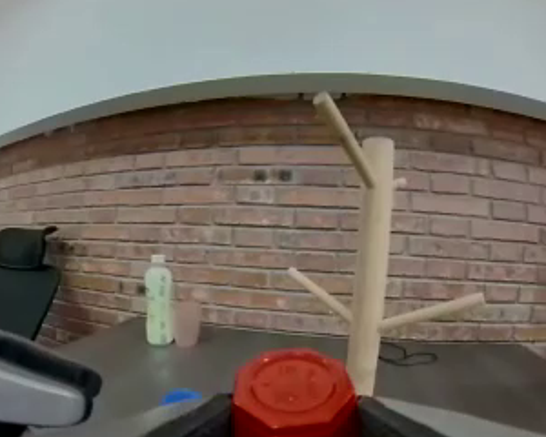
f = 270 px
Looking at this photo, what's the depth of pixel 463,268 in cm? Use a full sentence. The camera sees pixel 463,268 at a depth of 64.9 cm.
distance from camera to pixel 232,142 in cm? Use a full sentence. From the lens, pixel 232,142 is about 81.8 cm away.
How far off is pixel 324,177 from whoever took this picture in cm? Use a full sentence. The estimated depth of pixel 324,177 from the camera is 75.3 cm.
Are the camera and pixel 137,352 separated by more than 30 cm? Yep
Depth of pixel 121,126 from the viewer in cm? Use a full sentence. Pixel 121,126 has a depth from the camera of 91.5 cm.
